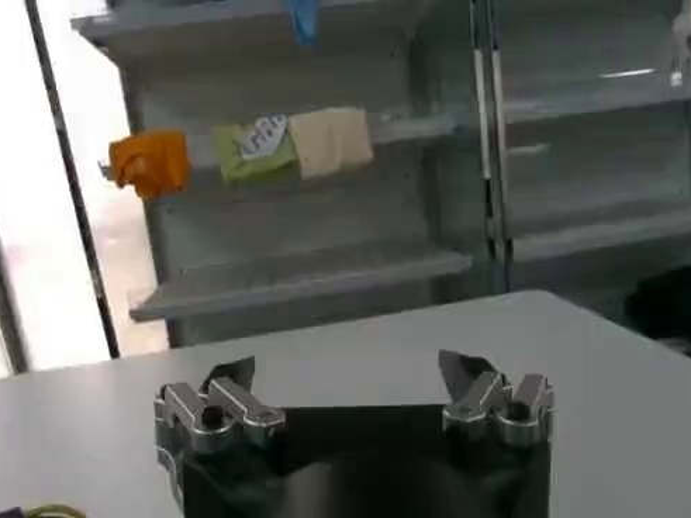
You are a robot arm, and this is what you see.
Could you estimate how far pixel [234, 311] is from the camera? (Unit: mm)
It's about 1563 mm away.
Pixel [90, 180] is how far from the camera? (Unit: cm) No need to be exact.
167 cm from the camera.
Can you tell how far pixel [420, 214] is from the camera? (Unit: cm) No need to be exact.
Roughly 158 cm.
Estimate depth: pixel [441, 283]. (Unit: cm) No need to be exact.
The depth is 158 cm.
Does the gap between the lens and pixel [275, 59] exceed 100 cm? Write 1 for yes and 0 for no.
1
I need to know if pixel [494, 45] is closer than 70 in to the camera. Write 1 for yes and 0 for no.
1
